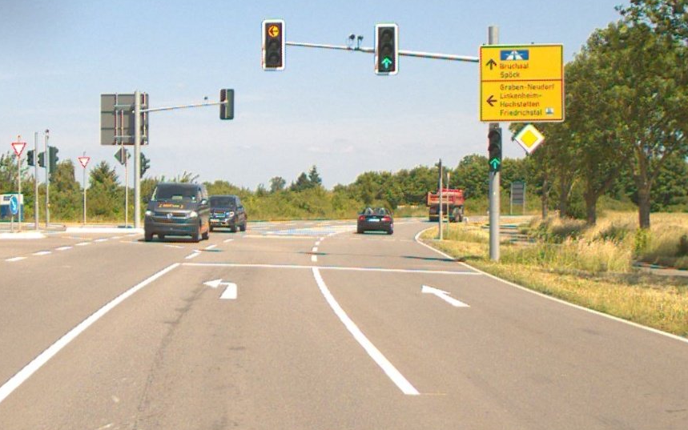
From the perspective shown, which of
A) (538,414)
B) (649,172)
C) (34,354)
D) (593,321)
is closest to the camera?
(538,414)

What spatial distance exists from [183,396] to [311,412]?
111 cm

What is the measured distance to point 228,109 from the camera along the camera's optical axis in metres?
58.9

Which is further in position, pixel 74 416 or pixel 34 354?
pixel 34 354

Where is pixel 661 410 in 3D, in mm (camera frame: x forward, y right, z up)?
(10195, 2419, -1426)

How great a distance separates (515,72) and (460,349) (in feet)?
74.2

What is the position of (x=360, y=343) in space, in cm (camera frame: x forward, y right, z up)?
(1420, 17, -134)

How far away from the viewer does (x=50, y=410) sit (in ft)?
30.5

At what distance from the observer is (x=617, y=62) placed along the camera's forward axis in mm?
54090

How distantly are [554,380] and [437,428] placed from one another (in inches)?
118

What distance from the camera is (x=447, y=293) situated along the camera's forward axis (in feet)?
74.1

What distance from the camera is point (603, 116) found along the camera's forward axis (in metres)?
64.6

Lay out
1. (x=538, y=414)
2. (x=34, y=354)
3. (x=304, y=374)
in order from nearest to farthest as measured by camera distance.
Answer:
(x=538, y=414), (x=304, y=374), (x=34, y=354)

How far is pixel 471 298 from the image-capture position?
71.8 ft

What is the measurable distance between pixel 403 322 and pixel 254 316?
1.93 meters

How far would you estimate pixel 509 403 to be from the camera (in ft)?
34.0

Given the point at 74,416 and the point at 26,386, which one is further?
the point at 26,386

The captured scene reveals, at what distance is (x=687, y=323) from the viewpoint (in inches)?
706

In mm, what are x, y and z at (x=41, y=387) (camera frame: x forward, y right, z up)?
(10352, -2456, -1337)

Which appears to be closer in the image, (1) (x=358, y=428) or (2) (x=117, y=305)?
(1) (x=358, y=428)

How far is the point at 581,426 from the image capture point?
30.5 feet

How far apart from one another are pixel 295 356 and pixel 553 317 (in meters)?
6.74

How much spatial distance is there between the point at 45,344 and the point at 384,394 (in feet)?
14.9
